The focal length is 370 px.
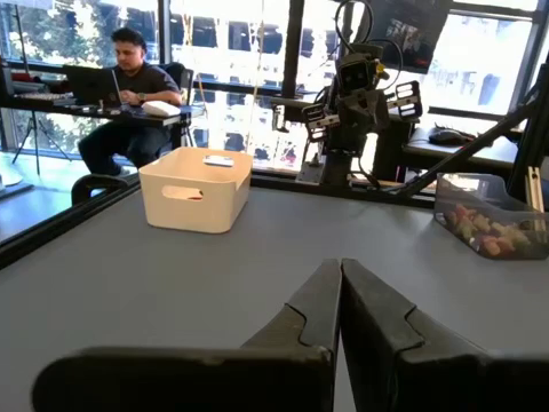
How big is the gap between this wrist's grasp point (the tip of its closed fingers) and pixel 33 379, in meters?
0.295

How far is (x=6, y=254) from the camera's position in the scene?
17.23 inches

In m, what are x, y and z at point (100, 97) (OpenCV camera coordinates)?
(-1.038, -0.646, 2.309)

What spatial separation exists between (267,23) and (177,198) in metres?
2.707

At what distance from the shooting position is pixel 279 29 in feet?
9.361

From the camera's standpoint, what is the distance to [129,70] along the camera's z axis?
8.253ft

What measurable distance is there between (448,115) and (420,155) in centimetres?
225.6

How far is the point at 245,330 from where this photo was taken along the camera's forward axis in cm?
35.7

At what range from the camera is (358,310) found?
76 mm

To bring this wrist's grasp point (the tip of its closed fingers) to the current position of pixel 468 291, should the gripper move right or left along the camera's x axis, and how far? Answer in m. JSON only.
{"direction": "right", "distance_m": 0.224}

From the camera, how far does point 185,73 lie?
112.45 inches

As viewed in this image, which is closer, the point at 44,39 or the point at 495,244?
the point at 495,244

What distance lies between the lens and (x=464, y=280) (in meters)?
0.467

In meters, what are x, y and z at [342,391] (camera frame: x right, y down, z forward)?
(0.057, 0.155, 0.302)

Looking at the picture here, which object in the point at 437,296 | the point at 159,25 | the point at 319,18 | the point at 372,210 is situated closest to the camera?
the point at 437,296

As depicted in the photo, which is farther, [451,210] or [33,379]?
[451,210]

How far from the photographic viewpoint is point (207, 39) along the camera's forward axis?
2.945 meters

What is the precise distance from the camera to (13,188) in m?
2.946

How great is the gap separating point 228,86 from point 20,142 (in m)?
2.077

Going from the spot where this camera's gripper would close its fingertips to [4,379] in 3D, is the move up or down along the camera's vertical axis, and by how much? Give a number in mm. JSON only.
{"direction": "down", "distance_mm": 110}

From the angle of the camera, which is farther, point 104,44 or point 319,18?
point 104,44

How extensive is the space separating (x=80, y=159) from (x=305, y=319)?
13.133ft

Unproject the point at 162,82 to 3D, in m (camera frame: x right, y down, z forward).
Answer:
(-0.748, -0.831, 2.580)

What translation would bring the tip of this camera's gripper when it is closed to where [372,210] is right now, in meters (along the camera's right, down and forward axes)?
(0.167, -0.012, 0.583)

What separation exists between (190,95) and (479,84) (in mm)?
2285

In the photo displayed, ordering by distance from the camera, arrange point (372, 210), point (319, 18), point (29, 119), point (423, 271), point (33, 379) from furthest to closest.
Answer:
point (29, 119)
point (319, 18)
point (372, 210)
point (423, 271)
point (33, 379)

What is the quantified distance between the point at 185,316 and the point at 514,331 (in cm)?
34.4
